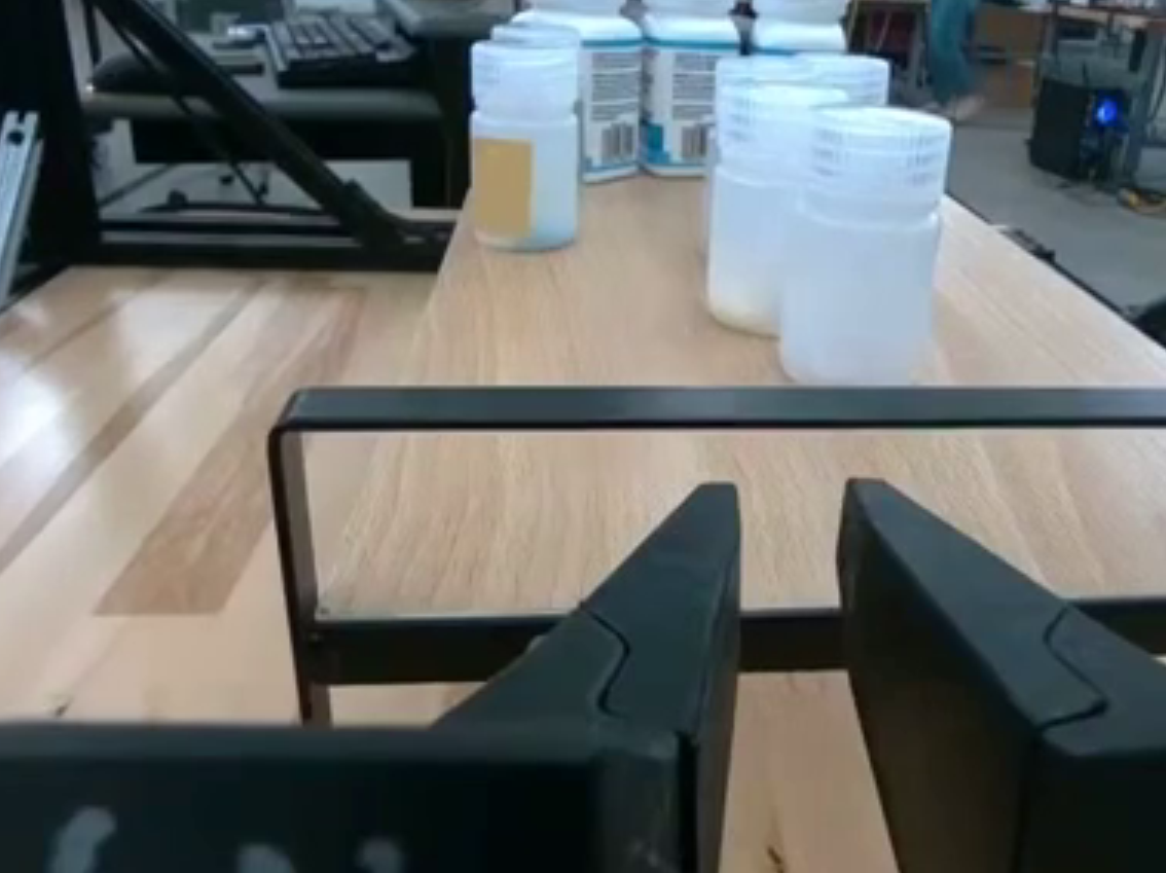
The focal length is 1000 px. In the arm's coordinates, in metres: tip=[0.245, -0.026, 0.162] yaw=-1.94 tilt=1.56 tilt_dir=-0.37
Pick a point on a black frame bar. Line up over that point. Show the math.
Black frame bar: pixel (353, 646)
Where the gripper would land: below the image
Error right in the image ≈ -0.063 m
Error up in the image ≈ 0.033 m
Image right, in the arm's axes = (cos(yaw), sin(yaw)) = (cos(-1.94), sin(-1.94)) = (-0.361, -0.933)
Image up, in the arm's axes = (-sin(yaw), cos(yaw)) = (0.933, -0.361)
Move = error right × image right + error up × image up = -0.063 × (-0.361, -0.933) + 0.033 × (0.933, -0.361) = (0.054, 0.047) m
New position = tip + move = (0.245, -0.026) + (0.054, 0.047) = (0.299, 0.021) m
Length of the move = √(0.054² + 0.047²) = 0.072 m
Already lined up (within 0.02 m)? 0.072 ≥ 0.02, so no
